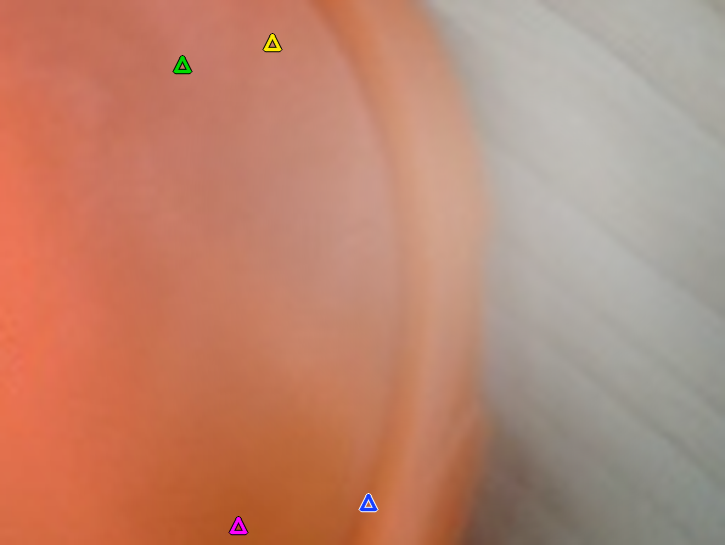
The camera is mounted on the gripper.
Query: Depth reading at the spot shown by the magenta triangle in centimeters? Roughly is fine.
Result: 11
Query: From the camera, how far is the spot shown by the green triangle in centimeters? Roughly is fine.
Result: 13
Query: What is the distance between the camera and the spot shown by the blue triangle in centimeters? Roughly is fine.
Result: 10
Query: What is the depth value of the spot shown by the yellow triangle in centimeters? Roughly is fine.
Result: 13
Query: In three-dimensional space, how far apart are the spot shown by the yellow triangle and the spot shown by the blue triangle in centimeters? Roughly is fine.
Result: 6
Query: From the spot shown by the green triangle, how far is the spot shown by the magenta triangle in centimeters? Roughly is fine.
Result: 5
